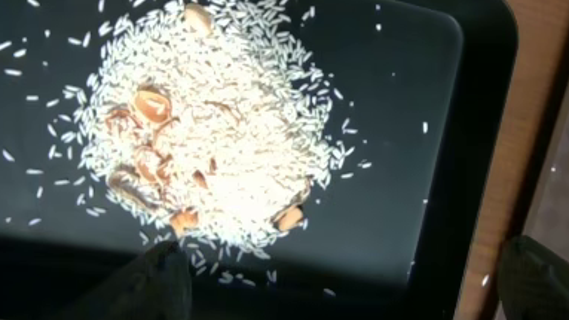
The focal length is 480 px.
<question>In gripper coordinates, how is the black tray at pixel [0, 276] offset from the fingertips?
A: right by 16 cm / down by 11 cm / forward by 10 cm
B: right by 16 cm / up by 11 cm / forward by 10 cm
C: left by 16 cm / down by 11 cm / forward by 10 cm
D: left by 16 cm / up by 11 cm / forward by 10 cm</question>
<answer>C</answer>
